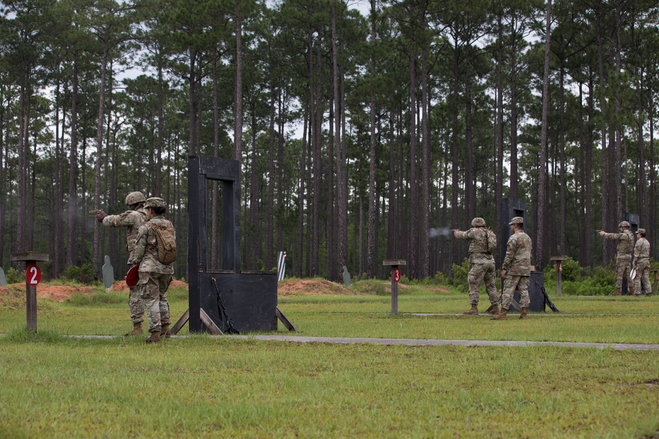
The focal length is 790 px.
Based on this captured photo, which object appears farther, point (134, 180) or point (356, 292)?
point (134, 180)

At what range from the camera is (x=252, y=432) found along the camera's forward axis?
4758 millimetres

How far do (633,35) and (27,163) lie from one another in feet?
162

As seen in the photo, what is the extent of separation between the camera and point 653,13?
149 ft

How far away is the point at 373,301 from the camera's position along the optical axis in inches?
1038

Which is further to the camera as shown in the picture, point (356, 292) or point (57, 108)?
point (57, 108)

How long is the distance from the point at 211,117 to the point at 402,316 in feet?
152

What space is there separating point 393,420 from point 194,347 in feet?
16.6

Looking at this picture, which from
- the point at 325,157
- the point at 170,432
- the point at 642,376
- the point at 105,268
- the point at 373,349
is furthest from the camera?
the point at 325,157

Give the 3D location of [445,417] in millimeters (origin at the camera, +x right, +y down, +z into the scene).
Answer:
(751, 1282, 5121)

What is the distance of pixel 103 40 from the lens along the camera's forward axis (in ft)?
165

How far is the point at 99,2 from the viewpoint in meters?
48.9

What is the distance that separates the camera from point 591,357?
8.06m

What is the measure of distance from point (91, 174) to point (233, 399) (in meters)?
75.1

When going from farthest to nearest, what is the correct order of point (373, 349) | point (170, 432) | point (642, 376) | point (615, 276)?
point (615, 276) → point (373, 349) → point (642, 376) → point (170, 432)

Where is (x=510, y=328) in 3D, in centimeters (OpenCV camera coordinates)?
(287, 172, 1257)

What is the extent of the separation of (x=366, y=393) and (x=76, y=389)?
2.29 m

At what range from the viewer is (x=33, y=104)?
200 feet

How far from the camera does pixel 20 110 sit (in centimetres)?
5188

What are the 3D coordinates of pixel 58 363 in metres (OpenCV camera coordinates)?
(-2.71, 1.44, 7.93)

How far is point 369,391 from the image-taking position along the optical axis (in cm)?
612

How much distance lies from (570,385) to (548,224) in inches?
2890

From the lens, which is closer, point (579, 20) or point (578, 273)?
point (578, 273)
